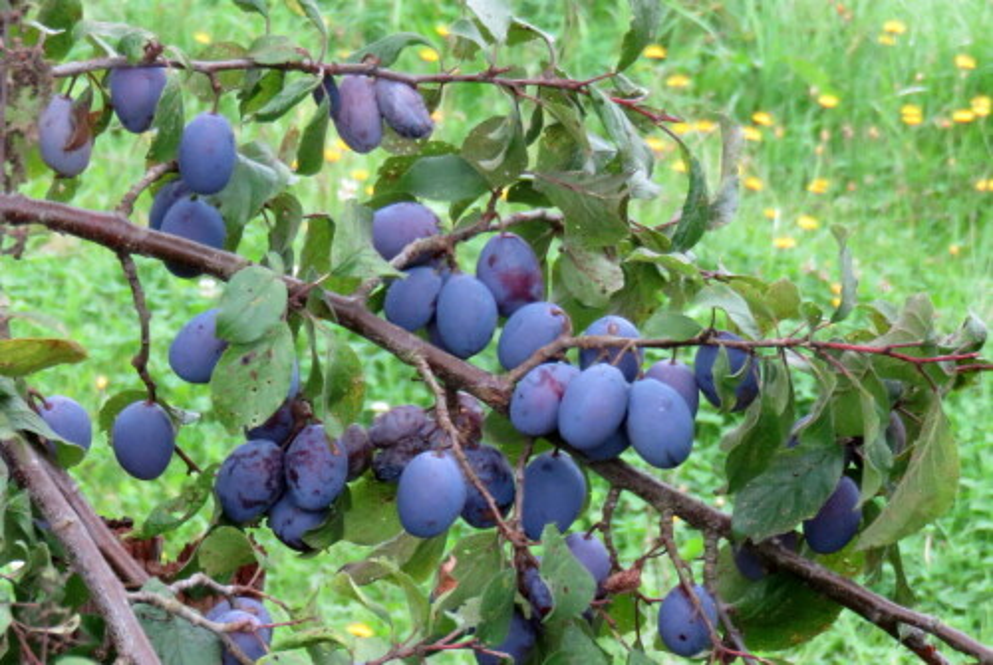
The blue-purple plum @ [553, 493] length (millimetres)? Roughly is fine. About 36 mm
How far off is the green leaf @ [920, 485] from whoever took this picture (millimetres)? Roughly is fine. About 1010 mm
For my lab report, what is the width of the blemished plum @ [429, 495] (millimetres)? Roughly is fine. About 25 mm
gripper aperture needed for the plum with spot @ [592, 405] (millimetres)? Roughly is fine. About 29 mm
Looking at the picture, what's the actual width of the blue-purple plum @ [553, 493] (millimetres)? Roughly is fine. About 25 mm
